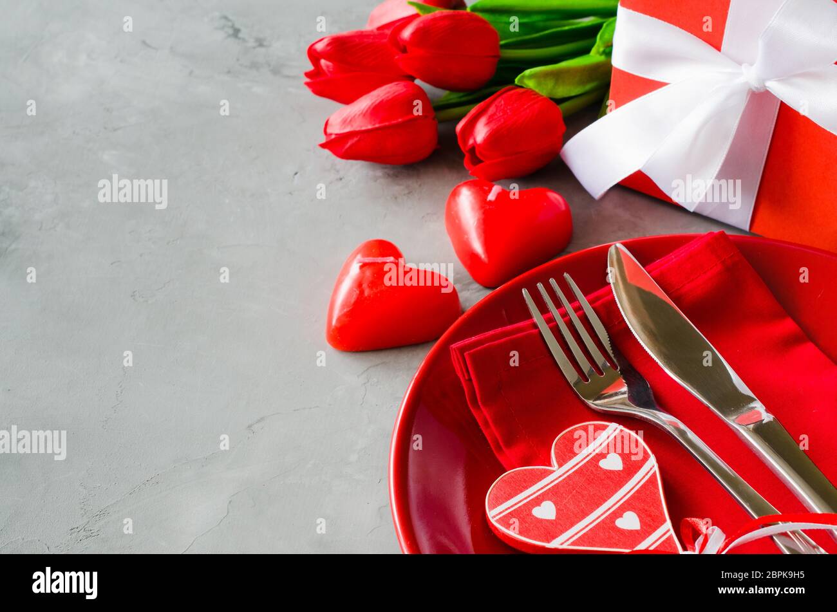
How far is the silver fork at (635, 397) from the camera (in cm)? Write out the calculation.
Endpoints: (538, 283), (787, 553)
Real size: about 18.7 cm
Size in the image = sqrt((787 - 538)^2 + (553 - 283)^2) = 367 px
Focal length: about 800 px
Depth = focal length * real size / size in the image = 800 * 18.7 / 367 = 40.8 cm
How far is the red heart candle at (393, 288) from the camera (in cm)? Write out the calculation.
Endpoints: (327, 310), (462, 310)
Real size: about 8.4 cm
Size in the image = 462 - 327 = 135 px
Depth = focal length * real size / size in the image = 800 * 8.4 / 135 = 49.8 cm
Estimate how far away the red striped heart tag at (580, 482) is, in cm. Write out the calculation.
Endpoints: (485, 499), (666, 499)
Real size: about 8.2 cm
Size in the image = 666 - 485 = 181 px
Depth = focal length * real size / size in the image = 800 * 8.2 / 181 = 36.2 cm
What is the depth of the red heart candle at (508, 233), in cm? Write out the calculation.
Endpoints: (445, 230), (573, 230)
Real size: about 8.4 cm
Size in the image = 573 - 445 = 128 px
Depth = focal length * real size / size in the image = 800 * 8.4 / 128 = 52.5 cm
